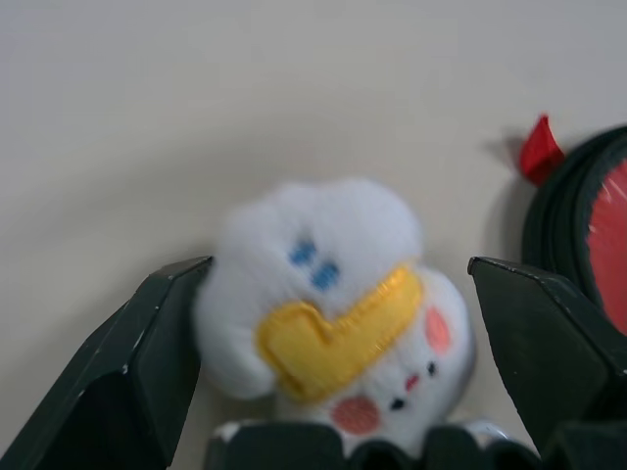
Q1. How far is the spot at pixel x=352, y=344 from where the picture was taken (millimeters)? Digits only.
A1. 76

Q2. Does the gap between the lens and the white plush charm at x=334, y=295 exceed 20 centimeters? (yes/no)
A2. No

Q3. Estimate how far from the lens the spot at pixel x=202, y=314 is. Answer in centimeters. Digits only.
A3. 7.9

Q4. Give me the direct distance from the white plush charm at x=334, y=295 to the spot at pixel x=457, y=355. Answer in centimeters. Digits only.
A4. 3.3

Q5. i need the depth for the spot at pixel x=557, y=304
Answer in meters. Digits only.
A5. 0.069

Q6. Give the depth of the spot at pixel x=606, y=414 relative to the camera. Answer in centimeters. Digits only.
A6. 6.0

